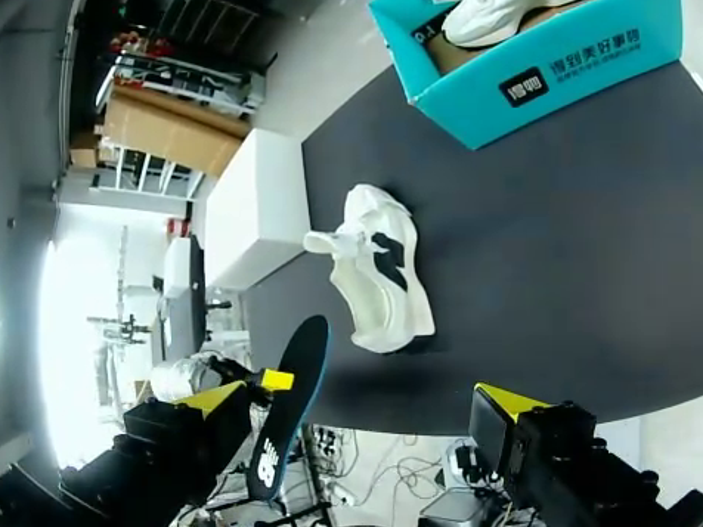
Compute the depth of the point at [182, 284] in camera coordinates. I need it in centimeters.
It's about 164.1 centimeters away.
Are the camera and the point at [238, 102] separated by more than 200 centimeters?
yes
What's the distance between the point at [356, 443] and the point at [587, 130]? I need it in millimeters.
Roughly 1761 millimeters.
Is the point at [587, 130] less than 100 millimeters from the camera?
no
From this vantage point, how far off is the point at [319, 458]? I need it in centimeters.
I'd estimate 175.4 centimeters.
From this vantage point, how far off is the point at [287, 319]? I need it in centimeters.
76.6 centimeters from the camera.
